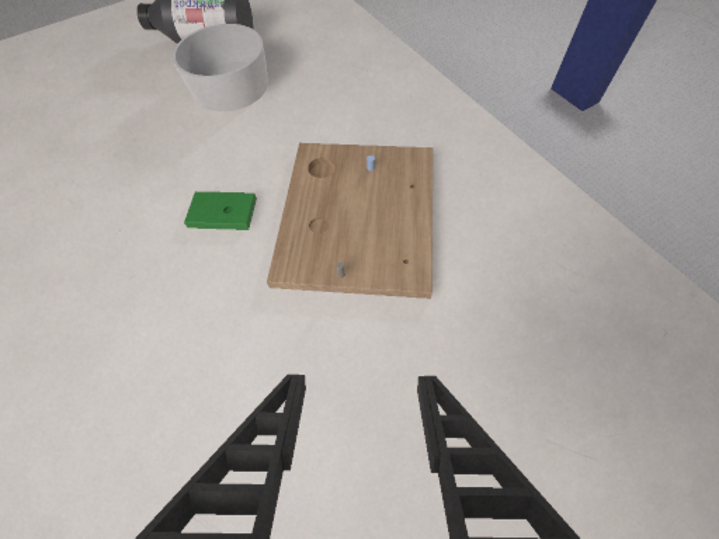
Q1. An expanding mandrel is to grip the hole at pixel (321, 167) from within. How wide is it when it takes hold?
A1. Approx. 1.1 inches

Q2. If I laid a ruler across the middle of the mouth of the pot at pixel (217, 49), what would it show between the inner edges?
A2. Approx. 3.8 inches

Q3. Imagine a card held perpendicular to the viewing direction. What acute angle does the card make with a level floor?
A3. Approx. 30°

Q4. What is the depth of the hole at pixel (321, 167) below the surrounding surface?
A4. Approx. 0.4 inches

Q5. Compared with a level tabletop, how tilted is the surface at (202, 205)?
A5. Approx. 0°

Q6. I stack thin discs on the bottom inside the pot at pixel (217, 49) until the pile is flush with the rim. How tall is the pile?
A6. Approx. 1.7 inches

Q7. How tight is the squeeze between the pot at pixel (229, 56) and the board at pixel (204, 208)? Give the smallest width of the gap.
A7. Approx. 5.0 inches

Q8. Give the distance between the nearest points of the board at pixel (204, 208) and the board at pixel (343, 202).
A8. Approx. 1.3 inches

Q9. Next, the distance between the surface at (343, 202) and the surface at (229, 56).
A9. Approx. 11.1 inches

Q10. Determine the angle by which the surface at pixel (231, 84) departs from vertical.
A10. Approx. 5°

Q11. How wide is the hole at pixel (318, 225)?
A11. Approx. 0.7 inches

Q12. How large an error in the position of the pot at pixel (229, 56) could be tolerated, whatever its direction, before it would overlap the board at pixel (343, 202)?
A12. Approx. 3.9 inches

